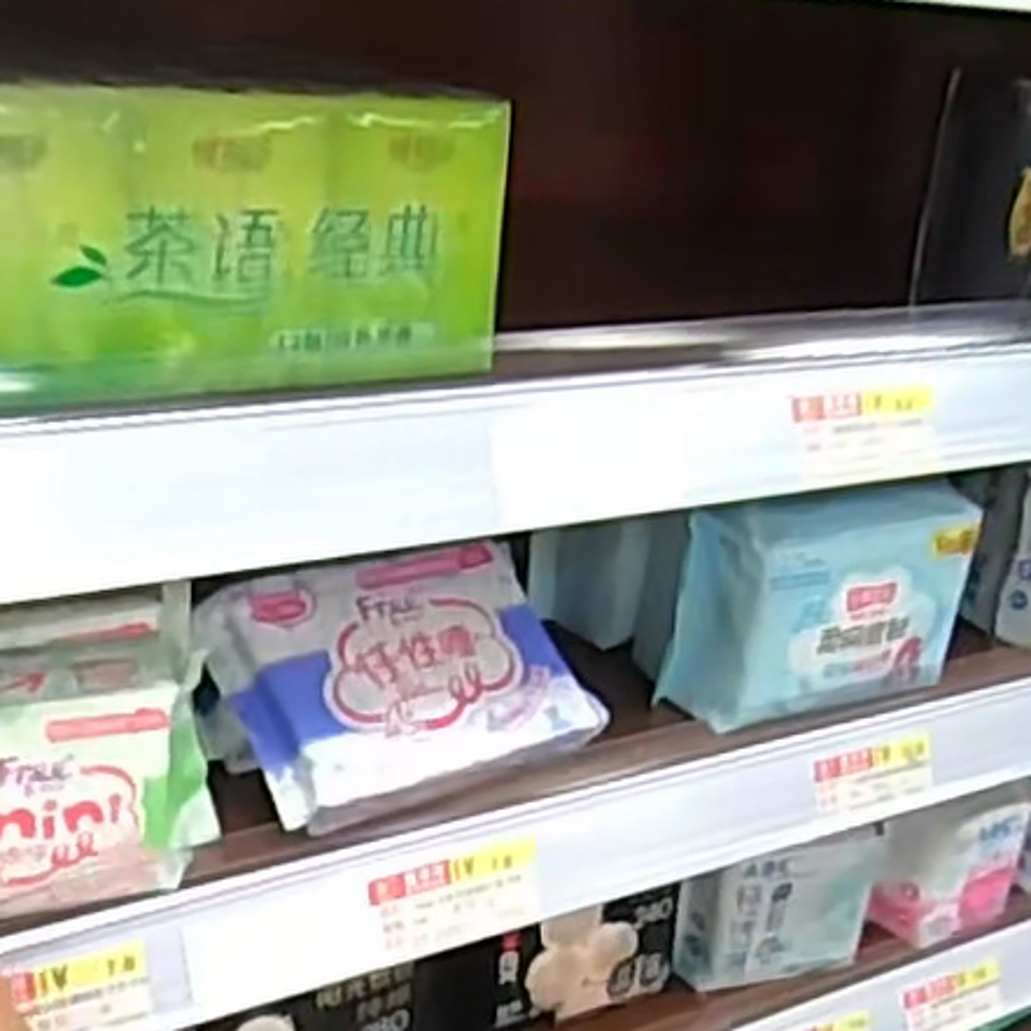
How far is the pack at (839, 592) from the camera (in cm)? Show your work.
Edges: (670, 621), (967, 584)
Actual size: about 12.0 cm
Size in pixels = sqrt((967 - 670)^2 + (621 - 584)^2) = 299 px
Focal length: about 1490 px
Depth = focal length * actual size / size in pixels = 1490 * 12.0 / 299 = 59.8 cm
